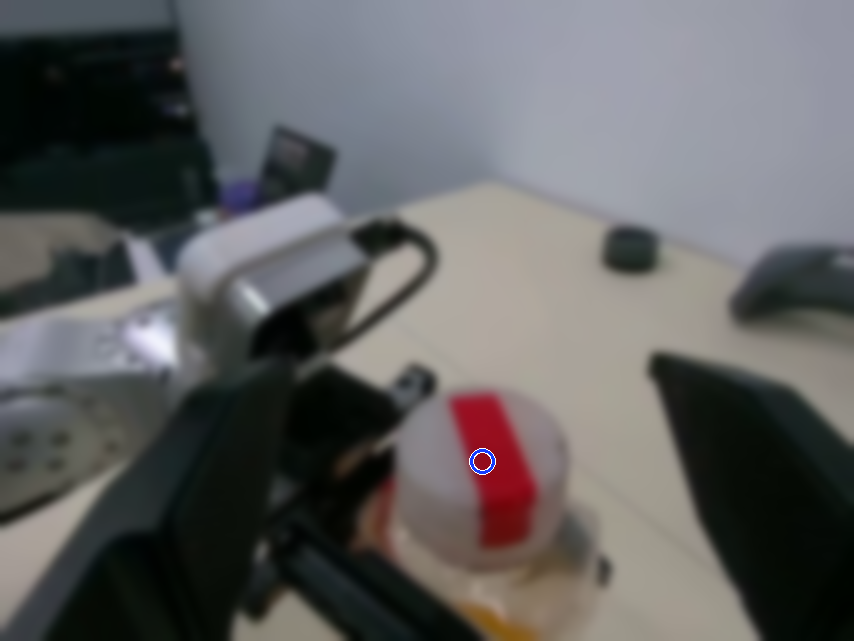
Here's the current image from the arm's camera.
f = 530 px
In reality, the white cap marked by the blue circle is 3.9 cm wide.
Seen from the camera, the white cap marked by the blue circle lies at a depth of 11.6 cm.
